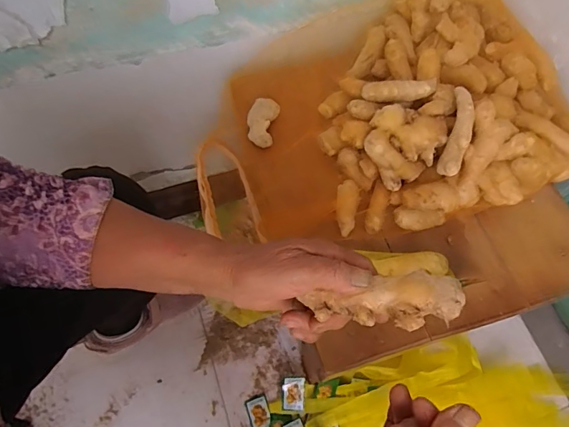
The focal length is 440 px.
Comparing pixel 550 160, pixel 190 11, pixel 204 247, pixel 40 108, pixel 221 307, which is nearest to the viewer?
pixel 204 247

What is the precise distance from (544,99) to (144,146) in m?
0.637

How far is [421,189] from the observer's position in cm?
48.5

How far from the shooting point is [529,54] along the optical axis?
565 mm

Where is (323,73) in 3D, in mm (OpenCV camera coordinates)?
(55, -196, 610)

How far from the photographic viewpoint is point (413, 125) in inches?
19.30

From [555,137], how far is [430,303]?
327 mm

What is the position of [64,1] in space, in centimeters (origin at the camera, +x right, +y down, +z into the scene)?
(-26.7, -25.7, 52.9)

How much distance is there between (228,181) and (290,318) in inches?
23.49

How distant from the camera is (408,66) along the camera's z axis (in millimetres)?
591

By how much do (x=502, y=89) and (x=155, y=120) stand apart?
1.760ft

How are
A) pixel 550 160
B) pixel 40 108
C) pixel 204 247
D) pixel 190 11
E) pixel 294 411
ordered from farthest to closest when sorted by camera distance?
pixel 294 411
pixel 40 108
pixel 190 11
pixel 550 160
pixel 204 247

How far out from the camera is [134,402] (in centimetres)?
81.1

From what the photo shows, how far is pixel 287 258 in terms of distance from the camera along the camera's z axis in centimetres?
32.0

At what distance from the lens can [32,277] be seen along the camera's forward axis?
365 mm

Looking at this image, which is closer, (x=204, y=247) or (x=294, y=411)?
(x=204, y=247)

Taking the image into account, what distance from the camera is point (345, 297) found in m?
0.324

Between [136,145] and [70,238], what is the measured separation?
0.476 metres

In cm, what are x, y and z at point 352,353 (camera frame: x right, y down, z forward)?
(6.9, 14.2, 44.2)

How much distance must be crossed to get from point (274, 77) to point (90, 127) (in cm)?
33.0

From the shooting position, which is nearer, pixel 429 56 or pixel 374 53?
pixel 429 56

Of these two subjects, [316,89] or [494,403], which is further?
[494,403]

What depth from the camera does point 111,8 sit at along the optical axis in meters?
0.554
